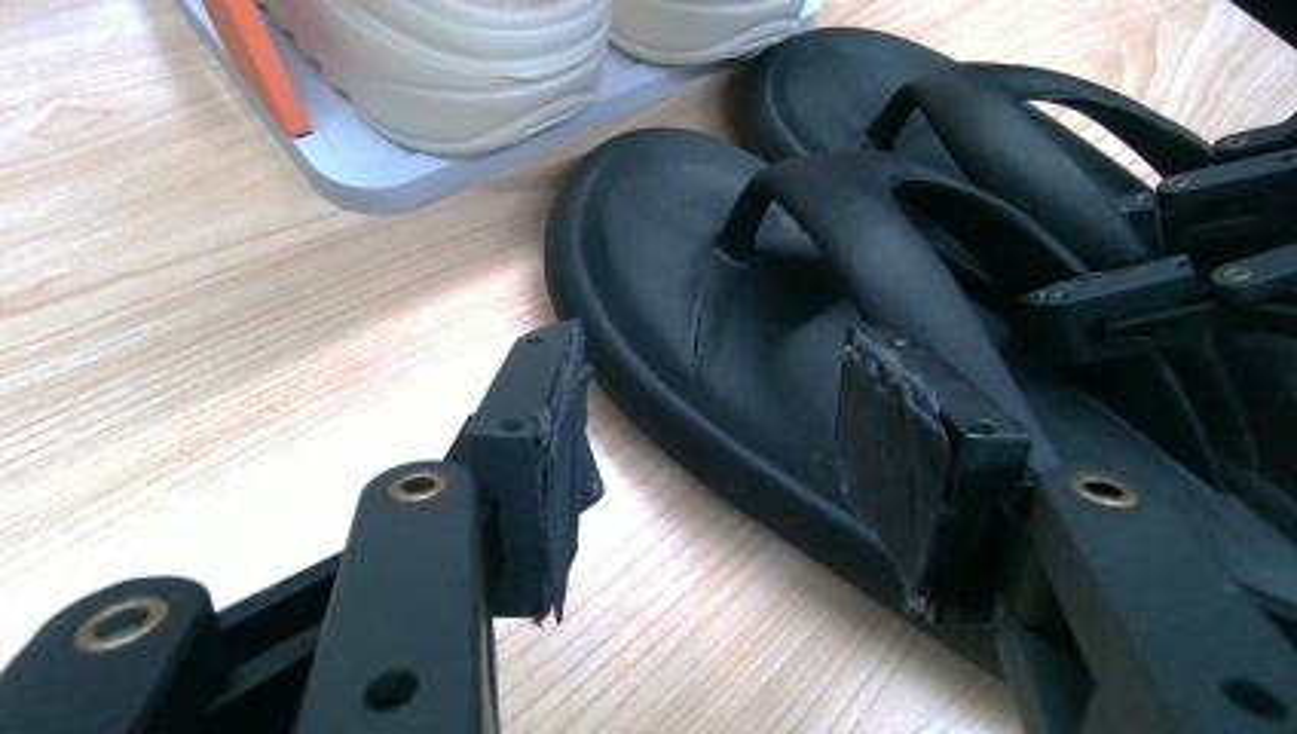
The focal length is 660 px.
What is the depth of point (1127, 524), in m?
0.06
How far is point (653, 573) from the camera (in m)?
0.18
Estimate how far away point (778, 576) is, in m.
0.18
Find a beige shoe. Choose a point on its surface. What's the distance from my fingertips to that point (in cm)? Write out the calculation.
Where the fingertips would meet: at (708, 405), depth ≈ 11.2 cm
Beige shoe: at (460, 71), depth ≈ 18.3 cm
Ahead = object depth - fingertip depth = 18.3 - 11.2 = 7.1 cm
Right of the fingertips ≈ -6.2 cm
Down from the fingertips ≈ -8.8 cm
Total distance = sqrt(ahead^2 + right^2 + down^2) = sqrt(7.1^2 + (-6.2)^2 + (-8.8)^2) = 12.9 cm
